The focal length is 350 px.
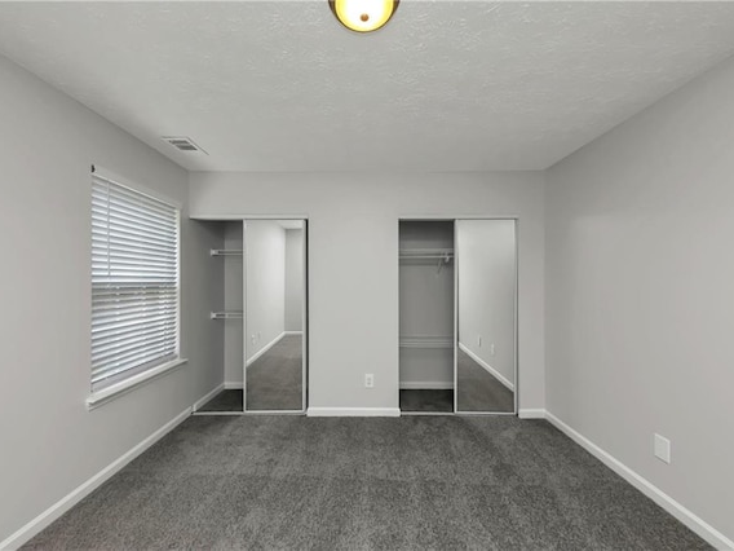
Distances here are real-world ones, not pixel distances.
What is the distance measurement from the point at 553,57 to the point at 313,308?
2667 mm

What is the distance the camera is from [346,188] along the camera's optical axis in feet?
11.3

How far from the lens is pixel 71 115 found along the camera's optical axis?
81.3 inches

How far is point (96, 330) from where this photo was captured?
7.44 feet

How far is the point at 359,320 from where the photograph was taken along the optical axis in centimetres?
346

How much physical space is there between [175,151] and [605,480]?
405 cm

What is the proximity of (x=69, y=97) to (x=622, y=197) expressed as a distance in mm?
3582

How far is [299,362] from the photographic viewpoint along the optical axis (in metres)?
3.49

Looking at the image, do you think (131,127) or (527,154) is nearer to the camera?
(131,127)

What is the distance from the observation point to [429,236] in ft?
13.3

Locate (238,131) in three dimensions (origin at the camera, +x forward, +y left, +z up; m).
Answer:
(2.50, 0.93, 1.04)

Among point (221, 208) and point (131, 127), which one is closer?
point (131, 127)

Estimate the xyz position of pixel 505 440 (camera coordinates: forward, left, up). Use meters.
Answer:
(2.92, -1.16, -1.38)

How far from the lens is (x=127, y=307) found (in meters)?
2.58

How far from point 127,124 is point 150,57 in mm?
995

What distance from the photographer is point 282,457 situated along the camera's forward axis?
8.66ft

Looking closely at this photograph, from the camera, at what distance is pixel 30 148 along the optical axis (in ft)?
5.91

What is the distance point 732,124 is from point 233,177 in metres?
3.57

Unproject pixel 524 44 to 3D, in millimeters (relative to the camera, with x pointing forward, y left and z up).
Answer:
(1578, -712, 1046)

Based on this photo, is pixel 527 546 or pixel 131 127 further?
pixel 131 127

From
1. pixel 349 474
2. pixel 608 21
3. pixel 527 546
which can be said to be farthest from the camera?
pixel 349 474

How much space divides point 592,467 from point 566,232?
185 cm

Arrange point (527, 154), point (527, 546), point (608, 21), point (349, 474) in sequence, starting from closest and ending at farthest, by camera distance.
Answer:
point (608, 21) → point (527, 546) → point (349, 474) → point (527, 154)
